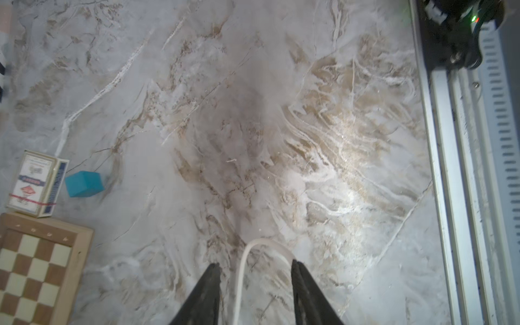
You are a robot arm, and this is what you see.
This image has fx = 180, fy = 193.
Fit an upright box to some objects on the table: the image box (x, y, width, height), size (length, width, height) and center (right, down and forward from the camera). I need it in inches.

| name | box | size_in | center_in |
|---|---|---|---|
| blue cube | [65, 171, 39, 26] | [1.3, 1.3, 1.1] | [-10.6, 1.3, 10.9] |

